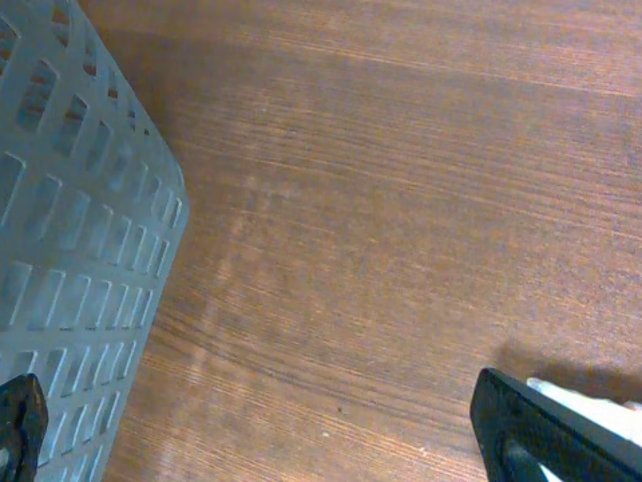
How far must I push the gripper forward so the fingertips line up with the grey slotted basket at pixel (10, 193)?
Options: 4.0 cm | 7.7 cm
-> 7.7 cm
how much sideways and how much vertical for the gripper to target the grey slotted basket
Options: left 9.1 cm / up 1.9 cm | right 9.1 cm / up 1.9 cm
-> left 9.1 cm / up 1.9 cm
